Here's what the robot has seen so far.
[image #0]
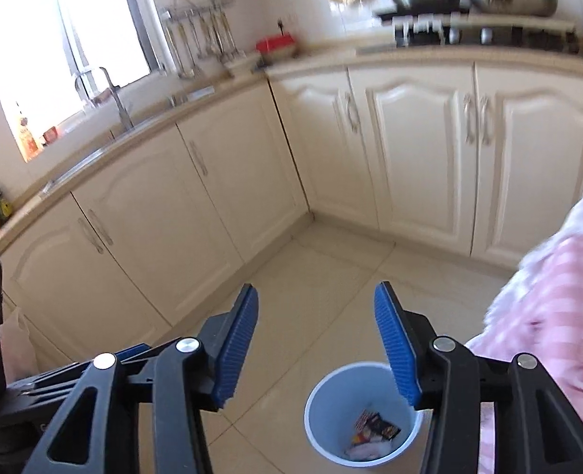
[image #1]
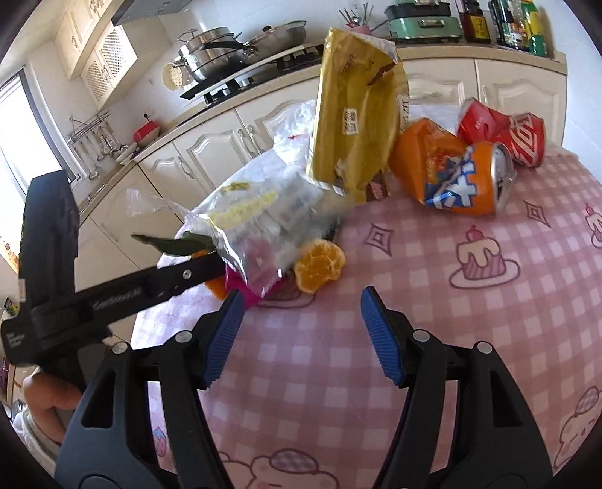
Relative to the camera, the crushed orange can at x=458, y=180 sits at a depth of 128 millimeters.
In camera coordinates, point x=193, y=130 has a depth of 838 millimeters.
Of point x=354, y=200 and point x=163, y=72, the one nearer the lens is point x=354, y=200.
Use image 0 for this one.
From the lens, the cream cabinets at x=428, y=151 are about 794 millimeters away.
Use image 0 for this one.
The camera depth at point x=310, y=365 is 900 millimeters.
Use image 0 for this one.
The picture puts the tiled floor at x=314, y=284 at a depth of 1181 millimeters.
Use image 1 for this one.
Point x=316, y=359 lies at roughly 123 millimeters from the camera.
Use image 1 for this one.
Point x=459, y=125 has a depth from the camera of 172 millimeters.
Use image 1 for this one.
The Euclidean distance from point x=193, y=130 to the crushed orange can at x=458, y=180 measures 992 millimeters.
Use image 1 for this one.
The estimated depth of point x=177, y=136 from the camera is 876 millimeters.
